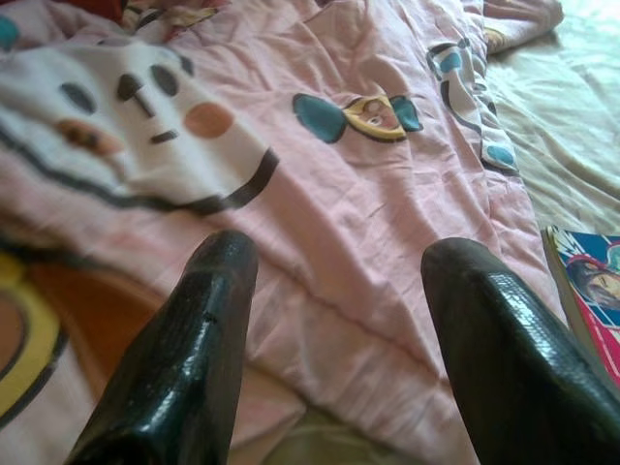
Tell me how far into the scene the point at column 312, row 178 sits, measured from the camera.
The camera is 282 millimeters from the point at column 312, row 178.
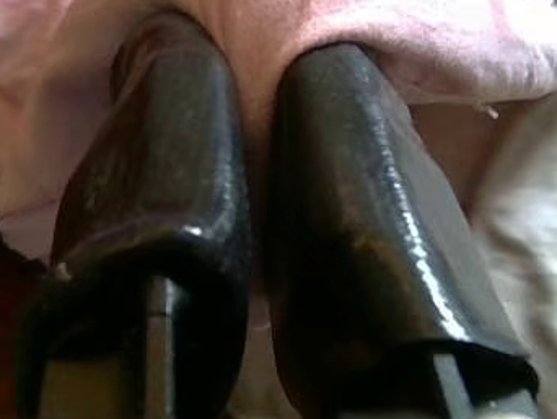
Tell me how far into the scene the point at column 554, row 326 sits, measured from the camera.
The camera is 416 millimeters from the point at column 554, row 326.
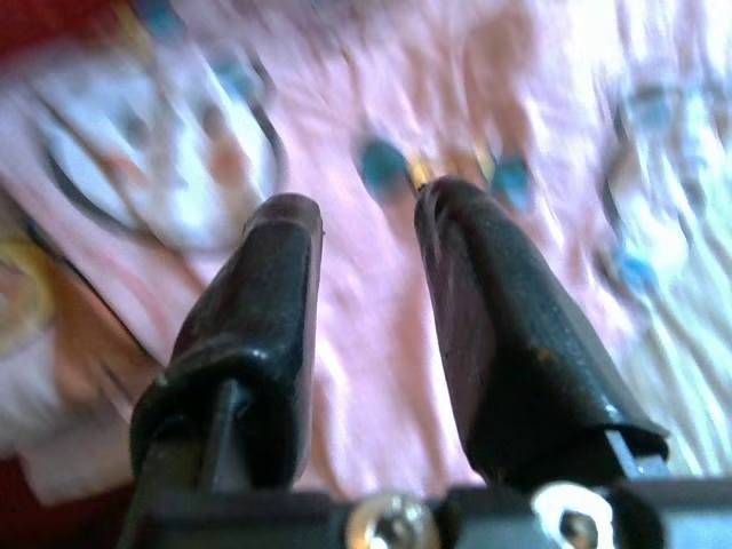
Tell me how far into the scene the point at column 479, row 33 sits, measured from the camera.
The camera is 359 millimeters from the point at column 479, row 33.
